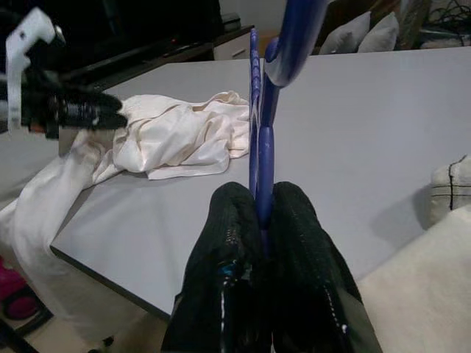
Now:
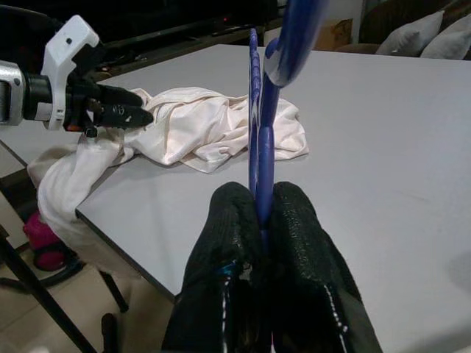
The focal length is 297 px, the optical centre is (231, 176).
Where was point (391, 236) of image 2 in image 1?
[330, 205]
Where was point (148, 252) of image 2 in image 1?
[114, 259]
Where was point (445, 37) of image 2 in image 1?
[374, 34]
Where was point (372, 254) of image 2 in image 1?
hidden
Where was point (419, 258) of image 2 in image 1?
[354, 218]
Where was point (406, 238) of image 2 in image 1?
[343, 204]
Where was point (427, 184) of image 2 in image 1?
[359, 158]
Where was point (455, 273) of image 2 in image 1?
[382, 224]
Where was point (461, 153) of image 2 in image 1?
[386, 128]
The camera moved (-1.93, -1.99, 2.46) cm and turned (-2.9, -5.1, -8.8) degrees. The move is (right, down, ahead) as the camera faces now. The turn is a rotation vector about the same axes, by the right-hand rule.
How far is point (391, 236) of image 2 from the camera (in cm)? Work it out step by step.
In image 1: (330, 205)
Lens distortion: small
Corrected for the turn = (330, 205) rotated by (2.9, 5.1, 8.8) degrees = (355, 208)
Disparity in x = 355 - 391 = -36 px
Pixels from centre = 355 - 231 = 124 px
Depth = (focal length · move right - pixels from centre · move ahead) / disparity = (297 · (-1.93) - 124 · 2.46) / (-36) = (-573.21 - 305.04) / (-36) = -878.25 / (-36) = 24.4 cm
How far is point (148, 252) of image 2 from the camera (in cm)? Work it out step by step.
In image 1: (114, 259)
Lens distortion: small
Corrected for the turn = (114, 259) rotated by (2.9, 5.1, 8.8) degrees = (135, 225)
Disparity in y = 225 - 252 = -27 px
Pixels from centre = 225 - 176 = 49 px
Depth = (focal length · move down - pixels from centre · move ahead) / disparity = (297 · (-1.99) - 49 · 2.46) / (-27) = (-591.03 - 120.54) / (-27) = -711.57 / (-27) = 26.4 cm
